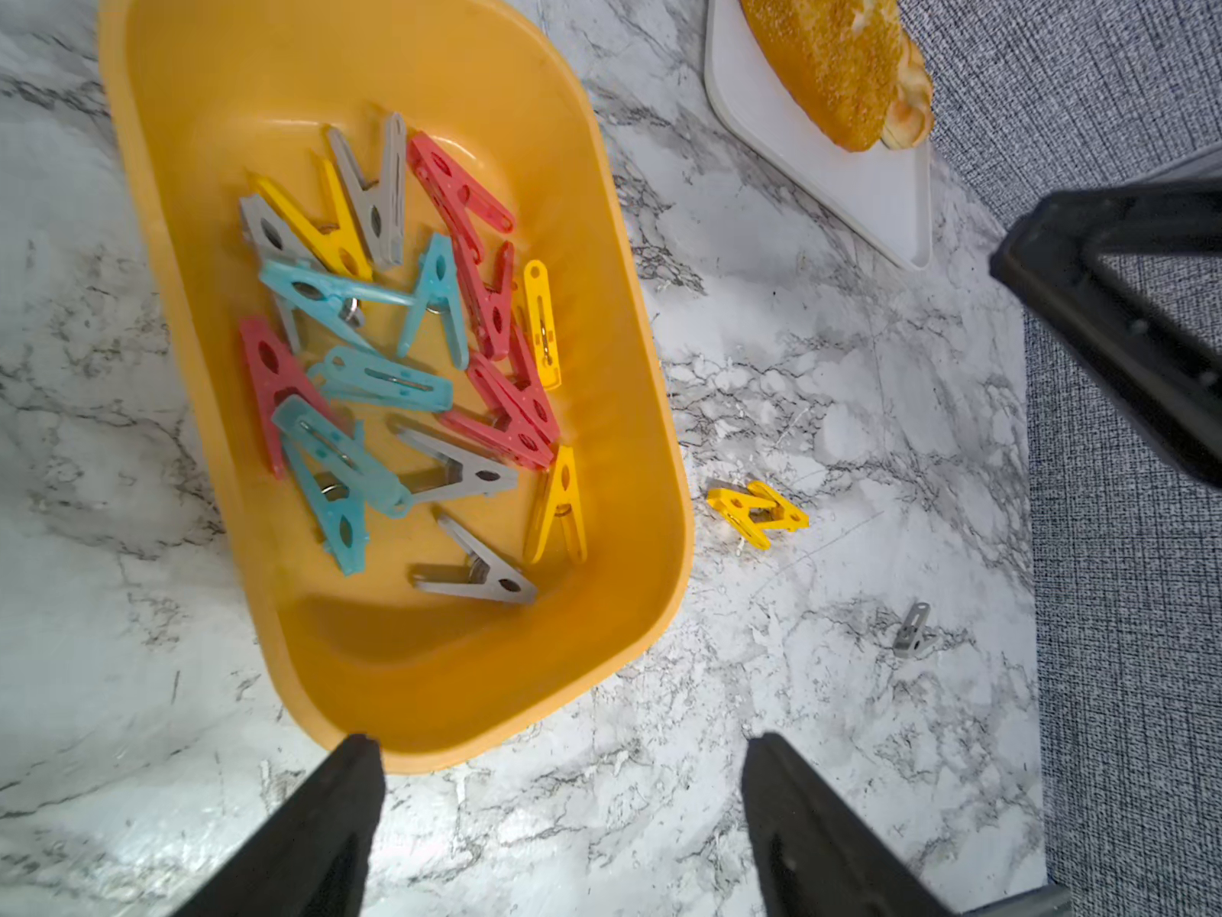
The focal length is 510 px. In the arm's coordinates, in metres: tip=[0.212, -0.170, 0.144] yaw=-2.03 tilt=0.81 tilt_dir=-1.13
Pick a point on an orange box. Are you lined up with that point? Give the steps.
Orange box: pixel (439, 675)
Going straight down, the gripper lands at: (372, 641)
Error right in the picture ≈ 0.023 m
Error up in the picture ≈ -0.012 m
Picture right, in the arm's axes = (cos(yaw), sin(yaw)) = (cos(-2.03), sin(-2.03)) = (-0.443, -0.896)
Picture up, in the arm's axes = (-sin(yaw), cos(yaw)) = (0.896, -0.443)
Move = error right * picture right + error up * picture up = 0.023 * (-0.443, -0.896) + (-0.012) * (0.896, -0.443) = (-0.021, -0.015) m
New position = tip + move = (0.212, -0.170) + (-0.021, -0.015) = (0.191, -0.185) m
Length of the move = sqrt((-0.021)^2 + (-0.015)^2) = 0.026 m
Lined up (within 0.02 m)? 0.026 >= 0.02, so no
